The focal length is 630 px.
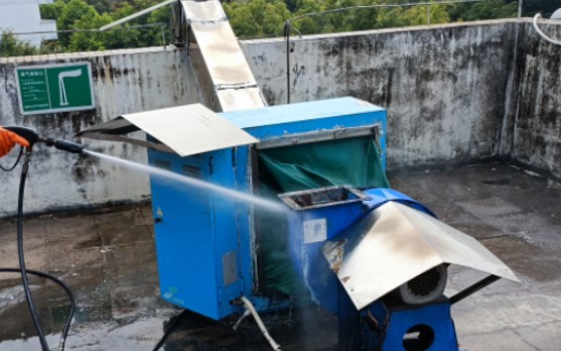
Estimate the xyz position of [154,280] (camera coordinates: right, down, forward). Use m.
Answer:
(-1.12, 0.94, 5.53)

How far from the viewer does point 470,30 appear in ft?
27.4

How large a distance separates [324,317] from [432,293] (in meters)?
1.49

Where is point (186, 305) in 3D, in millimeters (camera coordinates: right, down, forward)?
(-683, 946, 4542)

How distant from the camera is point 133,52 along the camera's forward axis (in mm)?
7043

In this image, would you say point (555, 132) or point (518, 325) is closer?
point (518, 325)

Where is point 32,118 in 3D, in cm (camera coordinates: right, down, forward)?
(-276, -64, 687)

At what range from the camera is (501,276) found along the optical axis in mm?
3368

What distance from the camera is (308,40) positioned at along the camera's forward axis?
7.66 m

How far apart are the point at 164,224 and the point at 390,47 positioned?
14.9ft

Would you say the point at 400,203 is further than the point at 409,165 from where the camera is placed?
No

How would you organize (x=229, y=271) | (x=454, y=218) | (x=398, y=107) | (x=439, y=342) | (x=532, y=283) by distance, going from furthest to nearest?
(x=398, y=107)
(x=454, y=218)
(x=532, y=283)
(x=229, y=271)
(x=439, y=342)

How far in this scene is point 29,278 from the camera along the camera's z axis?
5.58 m

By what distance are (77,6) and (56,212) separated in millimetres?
27110

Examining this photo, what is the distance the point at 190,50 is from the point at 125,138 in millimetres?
2803

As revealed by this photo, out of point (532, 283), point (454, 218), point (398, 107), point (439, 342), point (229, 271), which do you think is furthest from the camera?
point (398, 107)

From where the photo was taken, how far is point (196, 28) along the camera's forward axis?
6.59 metres

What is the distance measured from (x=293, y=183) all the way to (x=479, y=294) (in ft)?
6.46

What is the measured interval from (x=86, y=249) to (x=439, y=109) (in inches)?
190

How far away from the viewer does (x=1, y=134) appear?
11.0 feet

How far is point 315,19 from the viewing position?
15.8 m

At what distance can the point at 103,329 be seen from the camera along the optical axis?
472cm

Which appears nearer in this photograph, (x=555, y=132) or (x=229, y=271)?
(x=229, y=271)
